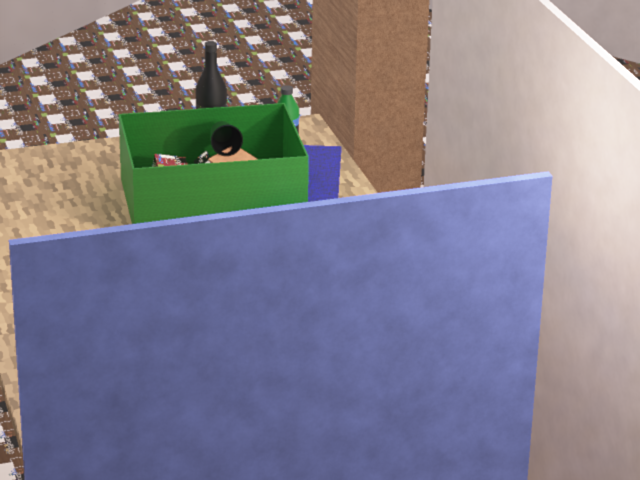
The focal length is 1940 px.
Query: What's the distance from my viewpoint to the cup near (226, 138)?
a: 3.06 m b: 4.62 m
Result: b
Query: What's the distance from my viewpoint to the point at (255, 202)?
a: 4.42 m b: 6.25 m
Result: a
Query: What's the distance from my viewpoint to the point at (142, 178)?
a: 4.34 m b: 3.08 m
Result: a
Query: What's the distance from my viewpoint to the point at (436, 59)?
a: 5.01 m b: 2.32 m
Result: a
